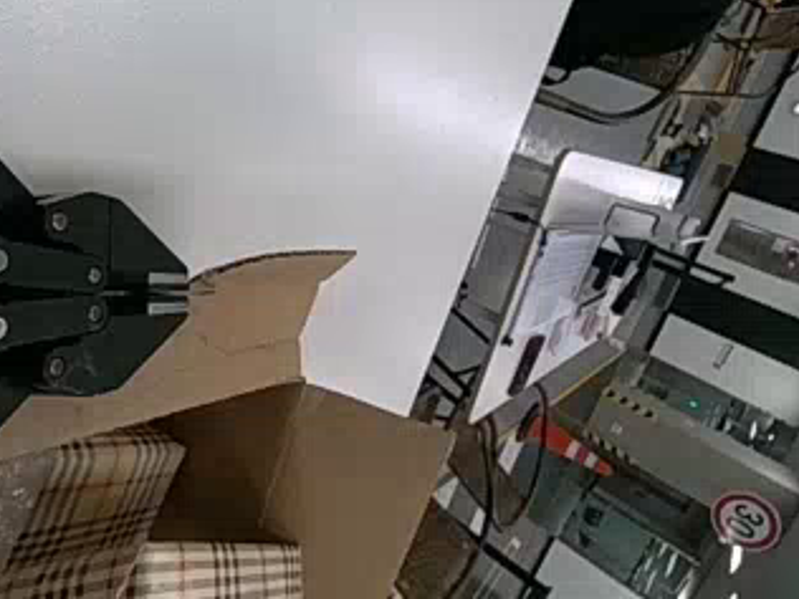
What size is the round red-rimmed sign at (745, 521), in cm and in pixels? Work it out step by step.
Actual size ~ 43.3 cm
Endpoints: (745, 494), (745, 549)
Apparent size = 549 - 494 = 55 px
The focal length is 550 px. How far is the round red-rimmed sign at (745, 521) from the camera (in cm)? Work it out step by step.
Depth = focal length * actual size / apparent size = 550 * 43.3 / 55 = 433.0 cm
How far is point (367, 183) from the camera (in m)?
0.381
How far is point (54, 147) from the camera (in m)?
0.220
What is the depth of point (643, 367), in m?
9.259
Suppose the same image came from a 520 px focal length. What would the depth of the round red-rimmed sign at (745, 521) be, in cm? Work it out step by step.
Depth = focal length * actual size / apparent size = 520 * 43.3 / 55 = 409.4 cm
